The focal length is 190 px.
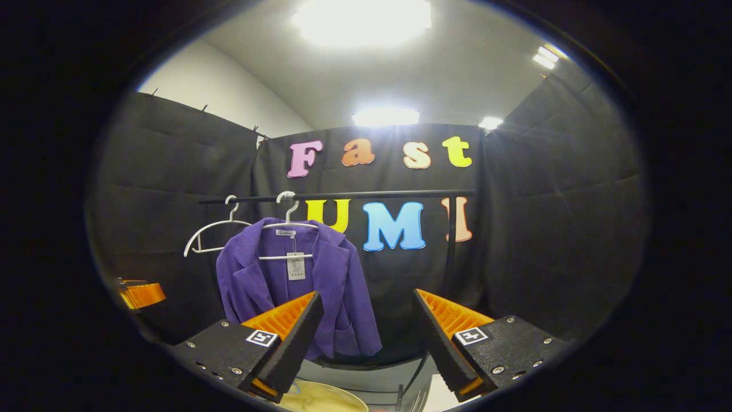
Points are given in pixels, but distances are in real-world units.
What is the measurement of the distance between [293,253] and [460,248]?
0.938m

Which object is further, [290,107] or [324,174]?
[290,107]

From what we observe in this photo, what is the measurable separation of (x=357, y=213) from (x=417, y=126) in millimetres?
878

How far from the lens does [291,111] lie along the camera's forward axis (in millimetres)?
2575

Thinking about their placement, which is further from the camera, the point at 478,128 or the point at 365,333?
the point at 478,128

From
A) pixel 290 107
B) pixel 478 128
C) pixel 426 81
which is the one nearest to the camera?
pixel 478 128

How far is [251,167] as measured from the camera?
1317 millimetres

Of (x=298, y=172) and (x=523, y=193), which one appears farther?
(x=298, y=172)

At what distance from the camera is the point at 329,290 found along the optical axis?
0.460 meters

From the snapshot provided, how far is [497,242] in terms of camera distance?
33.69 inches

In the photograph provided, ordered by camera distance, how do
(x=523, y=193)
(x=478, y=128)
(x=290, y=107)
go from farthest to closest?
(x=290, y=107) > (x=478, y=128) > (x=523, y=193)

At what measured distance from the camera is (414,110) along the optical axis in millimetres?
2534

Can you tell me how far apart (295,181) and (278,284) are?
102.8 centimetres

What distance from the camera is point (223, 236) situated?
107.4 cm

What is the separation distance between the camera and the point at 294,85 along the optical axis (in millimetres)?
1878

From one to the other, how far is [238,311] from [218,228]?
1.110m

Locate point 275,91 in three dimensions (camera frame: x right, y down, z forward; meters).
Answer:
(-1.395, -2.054, 1.944)

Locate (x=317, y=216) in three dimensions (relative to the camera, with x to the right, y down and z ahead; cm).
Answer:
(-33.9, 4.4, 120.7)

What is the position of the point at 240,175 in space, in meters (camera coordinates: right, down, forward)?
(-1.046, -0.327, 1.222)

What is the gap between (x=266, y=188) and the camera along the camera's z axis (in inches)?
49.72

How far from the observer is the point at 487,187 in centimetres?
97.7

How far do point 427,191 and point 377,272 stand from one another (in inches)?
29.09

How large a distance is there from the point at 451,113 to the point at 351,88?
5.546 feet
